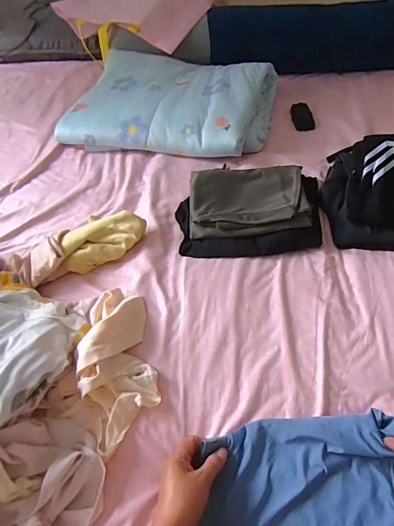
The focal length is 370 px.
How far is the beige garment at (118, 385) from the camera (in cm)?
55.8
